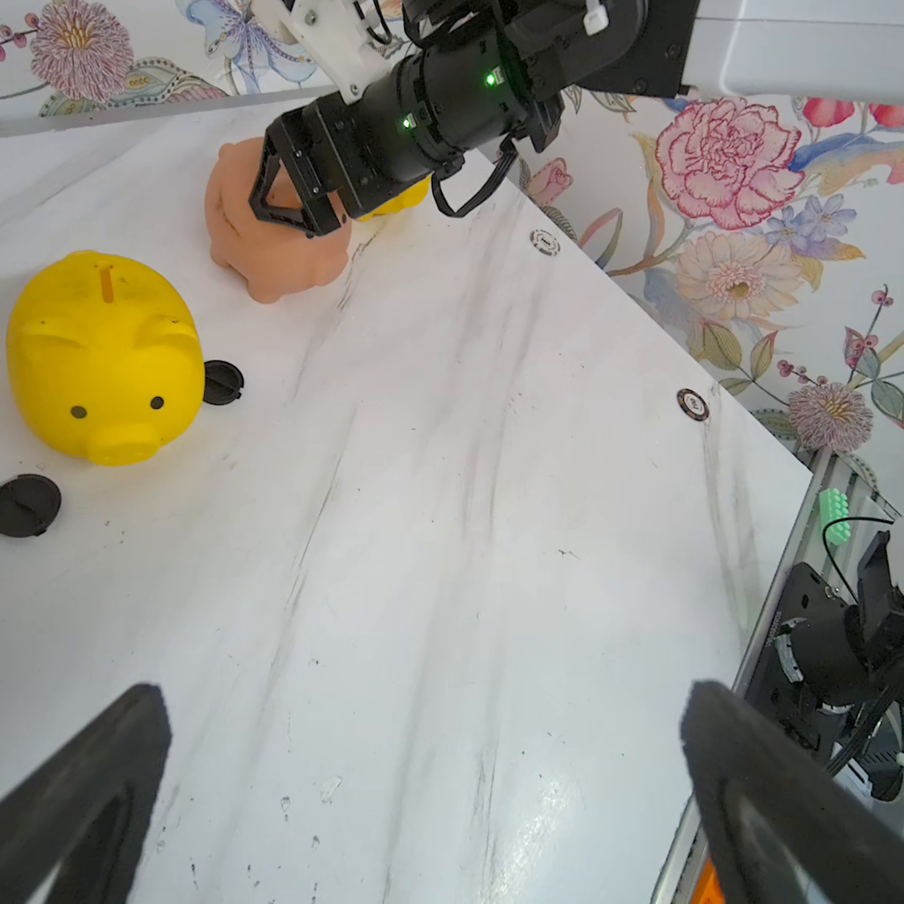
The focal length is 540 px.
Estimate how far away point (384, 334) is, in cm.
48.9
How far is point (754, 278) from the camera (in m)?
0.65
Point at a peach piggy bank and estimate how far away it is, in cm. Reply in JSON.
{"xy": [288, 263], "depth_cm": 41.2}
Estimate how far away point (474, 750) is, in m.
0.33
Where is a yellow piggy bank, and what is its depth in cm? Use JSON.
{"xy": [106, 363], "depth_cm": 27.6}
